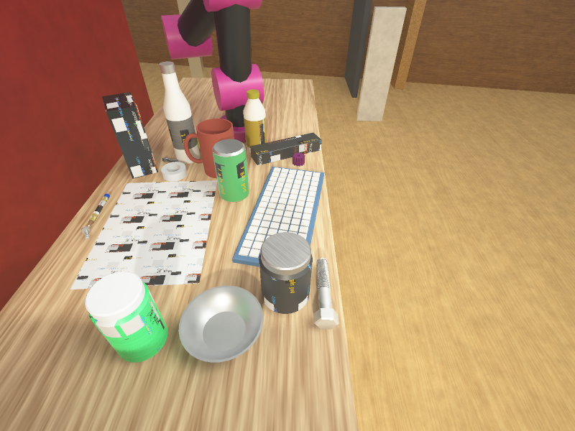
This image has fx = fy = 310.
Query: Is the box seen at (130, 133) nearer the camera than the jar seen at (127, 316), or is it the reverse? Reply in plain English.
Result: Of the box seen at (130, 133) and the jar seen at (127, 316), the camera is closer to the jar.
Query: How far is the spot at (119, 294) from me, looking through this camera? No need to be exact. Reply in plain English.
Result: Measured from the camera, the spot at (119, 294) is 365 mm away.
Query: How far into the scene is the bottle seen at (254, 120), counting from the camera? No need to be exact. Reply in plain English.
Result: The distance between the camera and the bottle seen at (254, 120) comes out to 773 mm.
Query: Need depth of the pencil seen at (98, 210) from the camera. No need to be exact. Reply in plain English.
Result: The pencil seen at (98, 210) sits 646 mm from the camera.
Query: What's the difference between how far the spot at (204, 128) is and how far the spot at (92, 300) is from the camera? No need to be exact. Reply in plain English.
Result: The distance from the camera to the spot at (204, 128) minus the distance to the spot at (92, 300) comes out to 372 mm.
